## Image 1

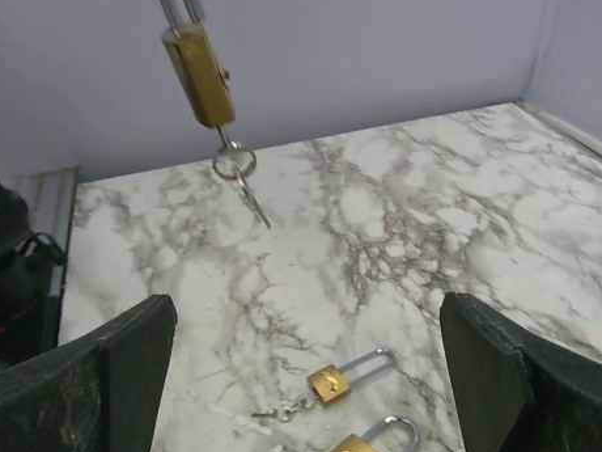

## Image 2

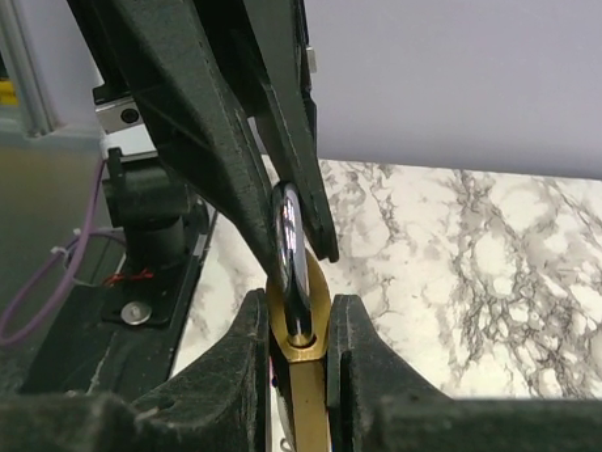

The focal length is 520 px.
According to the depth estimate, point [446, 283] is 0.591 meters from the camera.
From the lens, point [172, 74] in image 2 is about 0.128 meters away.
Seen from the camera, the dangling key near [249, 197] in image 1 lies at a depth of 0.657 meters.
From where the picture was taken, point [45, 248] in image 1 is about 0.601 meters away.
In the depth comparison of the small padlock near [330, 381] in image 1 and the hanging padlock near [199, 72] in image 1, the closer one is the hanging padlock.
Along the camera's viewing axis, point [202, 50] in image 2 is 0.128 meters out.
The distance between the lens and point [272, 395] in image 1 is 0.437 meters.
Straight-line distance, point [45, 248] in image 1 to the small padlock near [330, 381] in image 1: 0.374 meters.
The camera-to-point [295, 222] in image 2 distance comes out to 0.129 meters.
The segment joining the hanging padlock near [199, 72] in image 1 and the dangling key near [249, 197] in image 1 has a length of 0.498 meters.
